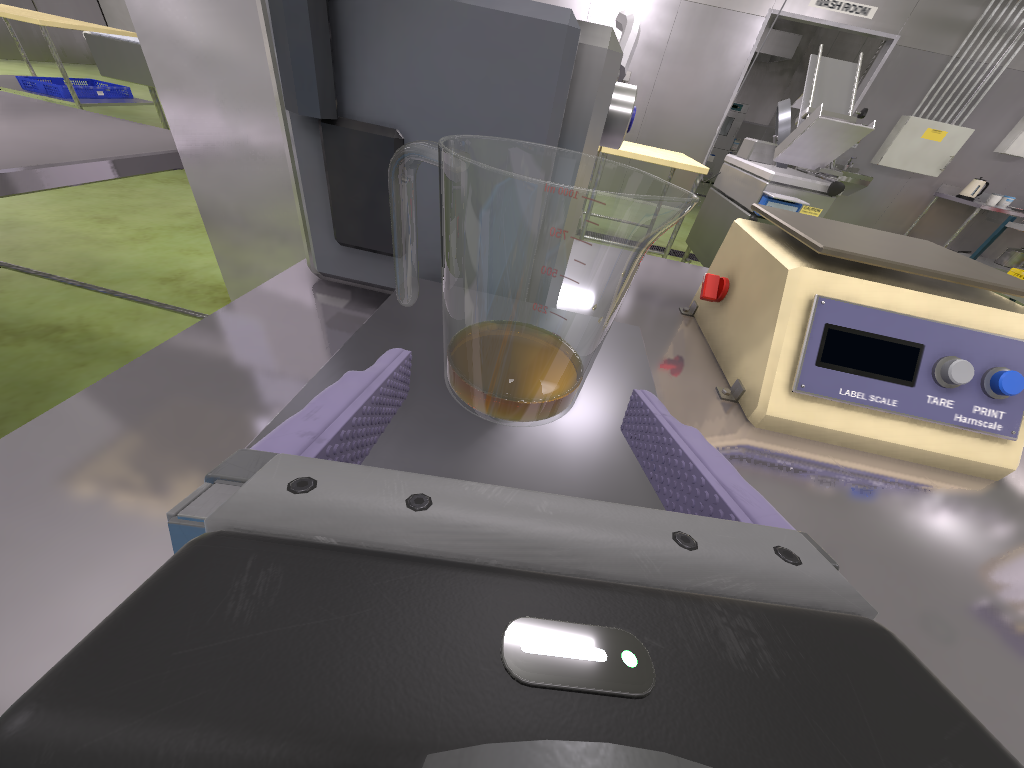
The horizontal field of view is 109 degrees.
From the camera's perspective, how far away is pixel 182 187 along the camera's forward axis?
2.86 meters

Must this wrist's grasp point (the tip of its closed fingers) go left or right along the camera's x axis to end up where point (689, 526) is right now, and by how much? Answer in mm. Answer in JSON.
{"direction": "right", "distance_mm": 32}

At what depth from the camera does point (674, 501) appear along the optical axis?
0.428 feet

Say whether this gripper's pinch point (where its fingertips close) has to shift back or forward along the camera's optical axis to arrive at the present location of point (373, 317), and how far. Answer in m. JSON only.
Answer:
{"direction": "forward", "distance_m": 0.127}

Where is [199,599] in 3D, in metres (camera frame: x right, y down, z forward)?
(-0.037, 0.026, 0.044)

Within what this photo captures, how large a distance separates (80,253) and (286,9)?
2.69m

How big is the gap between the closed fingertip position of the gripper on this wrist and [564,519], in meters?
0.12

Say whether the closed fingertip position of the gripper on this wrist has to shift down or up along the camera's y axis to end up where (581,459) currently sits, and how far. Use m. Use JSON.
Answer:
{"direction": "down", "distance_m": 0.043}

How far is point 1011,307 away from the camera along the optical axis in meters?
0.41

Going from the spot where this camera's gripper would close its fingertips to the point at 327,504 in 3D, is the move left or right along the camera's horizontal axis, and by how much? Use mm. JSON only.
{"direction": "left", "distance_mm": 35}

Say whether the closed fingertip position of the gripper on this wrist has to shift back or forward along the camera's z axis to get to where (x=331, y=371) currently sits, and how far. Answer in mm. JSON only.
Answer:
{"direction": "forward", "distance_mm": 67}

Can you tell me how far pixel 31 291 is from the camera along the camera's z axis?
5.304ft

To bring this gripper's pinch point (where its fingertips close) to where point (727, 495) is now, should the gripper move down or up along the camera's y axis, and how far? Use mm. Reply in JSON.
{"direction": "down", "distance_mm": 29}

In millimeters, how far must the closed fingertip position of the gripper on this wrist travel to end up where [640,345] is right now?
208

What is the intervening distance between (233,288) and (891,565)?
130.3 cm

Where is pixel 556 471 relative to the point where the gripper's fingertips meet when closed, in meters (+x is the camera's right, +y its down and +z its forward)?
(0.022, 0.048, 0.033)

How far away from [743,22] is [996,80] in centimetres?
290.9

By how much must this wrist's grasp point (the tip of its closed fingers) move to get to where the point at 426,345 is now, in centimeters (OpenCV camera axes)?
(-7.3, -3.5, 10.9)

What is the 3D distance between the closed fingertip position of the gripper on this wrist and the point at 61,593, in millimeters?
272

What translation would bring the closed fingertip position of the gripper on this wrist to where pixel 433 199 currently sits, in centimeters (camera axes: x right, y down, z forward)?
(-8.3, -19.0, 18.3)
